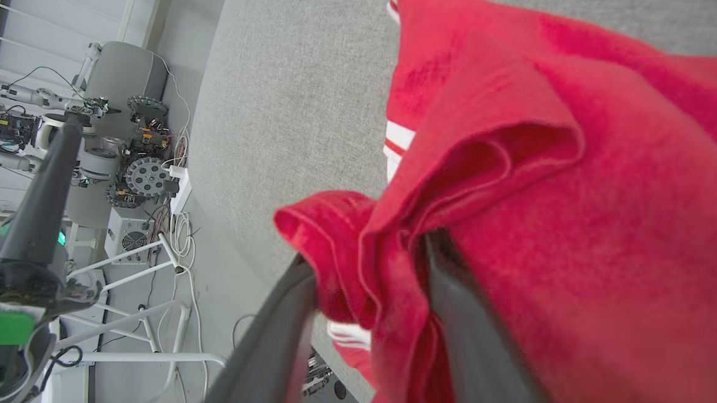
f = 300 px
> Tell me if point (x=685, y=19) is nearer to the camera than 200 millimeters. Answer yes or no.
Yes
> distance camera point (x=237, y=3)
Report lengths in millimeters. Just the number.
324
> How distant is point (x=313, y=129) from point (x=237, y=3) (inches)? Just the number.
9.2
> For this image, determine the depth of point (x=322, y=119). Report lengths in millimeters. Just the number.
194
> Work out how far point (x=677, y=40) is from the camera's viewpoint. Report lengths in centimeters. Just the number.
8.1
